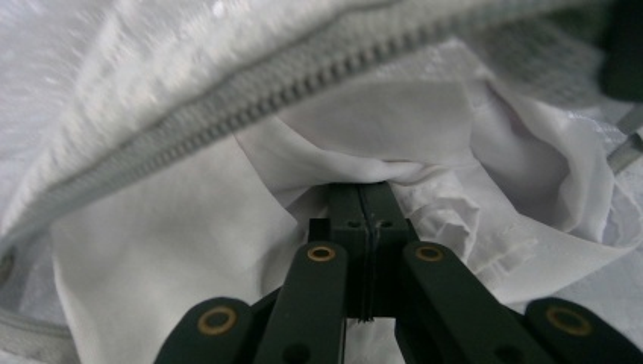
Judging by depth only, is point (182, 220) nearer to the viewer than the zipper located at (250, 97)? No
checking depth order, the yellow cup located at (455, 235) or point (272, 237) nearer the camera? No yellow cup in this image
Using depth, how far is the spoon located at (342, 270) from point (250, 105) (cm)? Not in view
